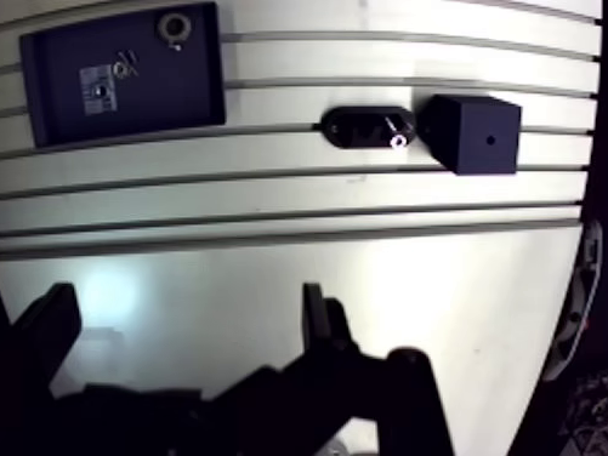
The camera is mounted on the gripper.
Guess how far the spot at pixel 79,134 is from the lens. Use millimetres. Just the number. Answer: 453
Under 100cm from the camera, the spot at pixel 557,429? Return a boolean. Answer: false
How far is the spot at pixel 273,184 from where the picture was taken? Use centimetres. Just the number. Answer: 51.2
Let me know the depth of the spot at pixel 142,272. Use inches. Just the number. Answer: 20.5
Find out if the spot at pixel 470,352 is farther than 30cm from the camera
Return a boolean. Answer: true
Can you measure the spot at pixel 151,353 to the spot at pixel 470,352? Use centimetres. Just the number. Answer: 45.0
